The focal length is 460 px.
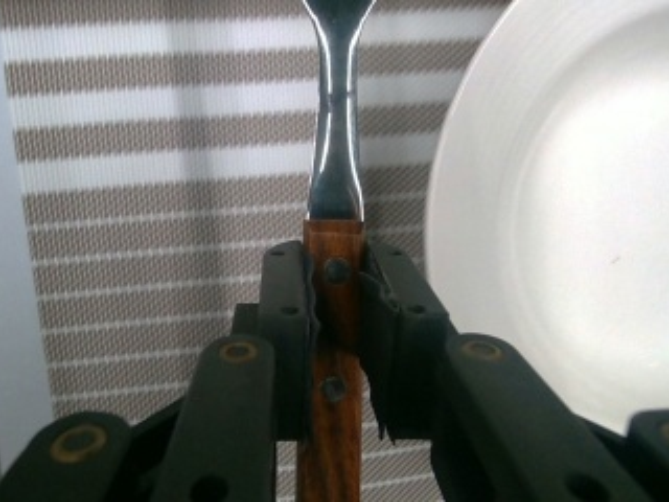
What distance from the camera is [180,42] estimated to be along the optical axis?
0.157m

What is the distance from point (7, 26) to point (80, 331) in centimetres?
10.9

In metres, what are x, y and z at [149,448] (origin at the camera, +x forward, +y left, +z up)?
(0.060, 0.025, -0.027)

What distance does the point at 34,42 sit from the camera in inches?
5.77

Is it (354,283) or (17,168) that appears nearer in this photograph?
(354,283)

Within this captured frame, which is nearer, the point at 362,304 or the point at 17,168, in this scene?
the point at 362,304

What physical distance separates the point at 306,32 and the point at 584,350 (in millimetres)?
165

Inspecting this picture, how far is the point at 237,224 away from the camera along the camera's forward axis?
16.7cm

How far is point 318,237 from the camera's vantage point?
87mm

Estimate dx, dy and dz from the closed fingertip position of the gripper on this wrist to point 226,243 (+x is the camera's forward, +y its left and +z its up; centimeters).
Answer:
(5.4, 3.8, 0.9)

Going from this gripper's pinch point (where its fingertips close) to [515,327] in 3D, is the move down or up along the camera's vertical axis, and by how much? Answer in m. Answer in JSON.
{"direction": "down", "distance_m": 0.021}

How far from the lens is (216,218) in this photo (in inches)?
6.51

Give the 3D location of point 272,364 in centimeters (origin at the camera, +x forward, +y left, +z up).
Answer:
(6.3, 0.9, -1.6)

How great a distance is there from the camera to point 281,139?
0.551 feet

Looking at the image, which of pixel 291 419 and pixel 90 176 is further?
pixel 90 176

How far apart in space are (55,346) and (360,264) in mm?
131

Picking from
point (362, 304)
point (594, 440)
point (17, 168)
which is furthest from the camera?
point (17, 168)

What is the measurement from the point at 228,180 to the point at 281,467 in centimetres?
11.3

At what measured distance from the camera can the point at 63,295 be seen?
0.513 ft

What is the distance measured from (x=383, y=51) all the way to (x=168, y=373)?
14.7 centimetres

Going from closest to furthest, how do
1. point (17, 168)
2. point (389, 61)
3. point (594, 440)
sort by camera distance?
1. point (594, 440)
2. point (17, 168)
3. point (389, 61)

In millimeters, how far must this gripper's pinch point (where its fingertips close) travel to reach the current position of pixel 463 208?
63

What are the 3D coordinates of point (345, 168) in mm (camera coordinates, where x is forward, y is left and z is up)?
(90, -2, 16)

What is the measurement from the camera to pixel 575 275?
0.190 m

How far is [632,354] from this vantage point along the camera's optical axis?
0.194 meters

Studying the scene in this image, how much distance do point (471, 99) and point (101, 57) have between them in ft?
0.413

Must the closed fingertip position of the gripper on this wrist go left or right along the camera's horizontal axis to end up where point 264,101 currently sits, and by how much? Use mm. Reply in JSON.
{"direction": "left", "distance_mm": 24}
